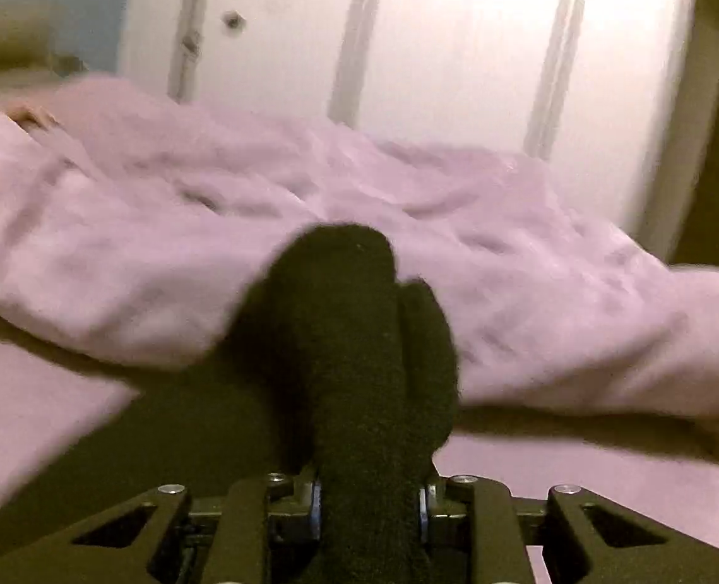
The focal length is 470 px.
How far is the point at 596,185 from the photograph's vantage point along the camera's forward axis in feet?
5.623

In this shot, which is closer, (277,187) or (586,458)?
(586,458)

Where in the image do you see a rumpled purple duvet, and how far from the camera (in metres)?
(425,248), 0.427 metres

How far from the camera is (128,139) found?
91.8 cm

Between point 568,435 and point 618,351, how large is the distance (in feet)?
0.300

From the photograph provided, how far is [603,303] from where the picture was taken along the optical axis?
0.405 metres

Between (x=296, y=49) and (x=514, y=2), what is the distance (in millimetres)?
911

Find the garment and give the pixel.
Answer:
(362,374)

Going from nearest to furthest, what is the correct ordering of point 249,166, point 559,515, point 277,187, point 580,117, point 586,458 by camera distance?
point 559,515 → point 586,458 → point 277,187 → point 249,166 → point 580,117

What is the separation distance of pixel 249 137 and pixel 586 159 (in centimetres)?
138.9

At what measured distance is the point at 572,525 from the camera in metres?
0.069

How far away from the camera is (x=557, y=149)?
67.40 inches

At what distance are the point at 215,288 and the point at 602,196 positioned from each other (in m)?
1.785

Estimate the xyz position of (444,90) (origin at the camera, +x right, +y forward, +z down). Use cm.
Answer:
(33.0, 174.6, -81.2)

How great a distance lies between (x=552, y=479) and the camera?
0.335 m

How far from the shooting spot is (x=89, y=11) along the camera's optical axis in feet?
5.422

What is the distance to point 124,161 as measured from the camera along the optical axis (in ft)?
2.878

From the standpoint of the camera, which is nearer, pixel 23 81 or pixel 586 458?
pixel 586 458

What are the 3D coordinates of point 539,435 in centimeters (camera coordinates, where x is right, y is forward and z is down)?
(16.2, 38.6, 12.6)
